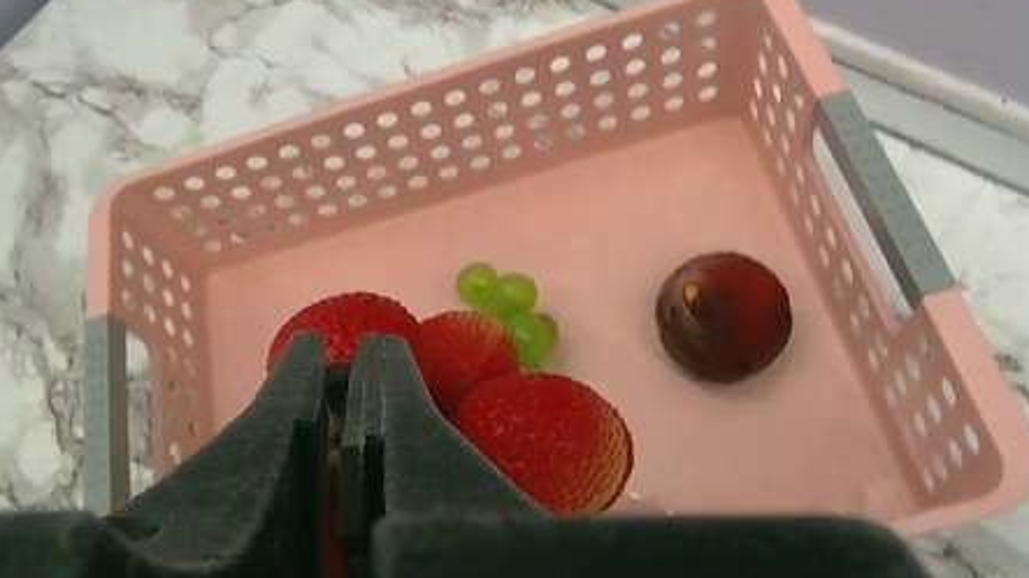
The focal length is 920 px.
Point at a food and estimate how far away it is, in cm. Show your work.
Position in the image: (723, 312)
Opposite edges: (656, 316), (790, 316)
Span in pixels = 790 - 656 = 134 px
Actual span ≈ 4.9 cm
Depth = focal length · actual span / span in pixels = 920 · 4.9 / 134 = 33.6 cm
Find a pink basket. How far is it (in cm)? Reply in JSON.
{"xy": [609, 149], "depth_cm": 42.3}
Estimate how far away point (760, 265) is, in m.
0.345
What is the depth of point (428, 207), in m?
0.437
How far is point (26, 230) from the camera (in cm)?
51.0
